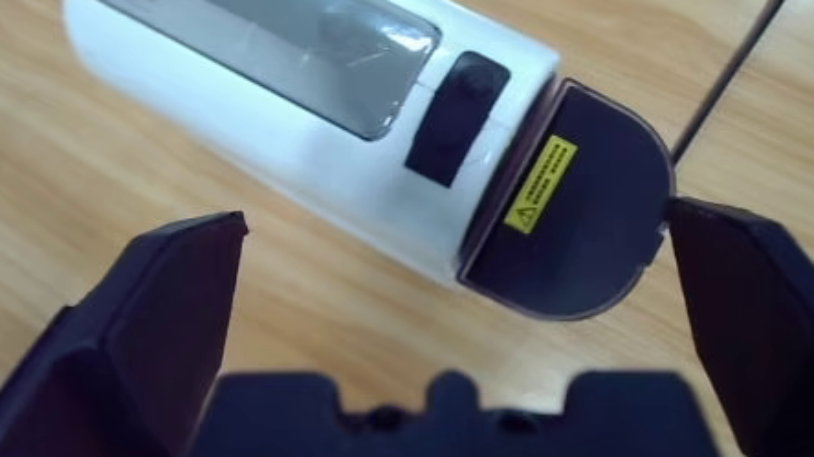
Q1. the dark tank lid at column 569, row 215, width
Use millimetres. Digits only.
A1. 67

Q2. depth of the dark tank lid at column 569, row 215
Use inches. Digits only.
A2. 9.5

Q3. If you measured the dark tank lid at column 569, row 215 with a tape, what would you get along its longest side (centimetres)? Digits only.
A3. 10.1

